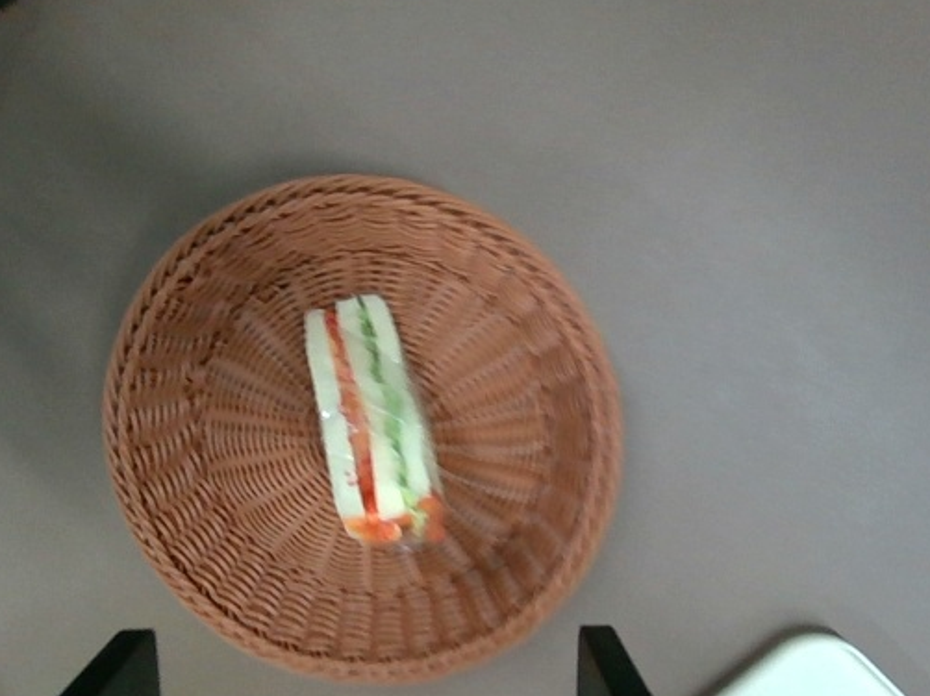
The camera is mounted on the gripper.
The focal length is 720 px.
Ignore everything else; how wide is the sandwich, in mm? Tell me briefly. To grasp the sandwich, the gripper must open about 50 mm.
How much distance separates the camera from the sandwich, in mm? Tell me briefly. The sandwich lies at roughly 351 mm from the camera.
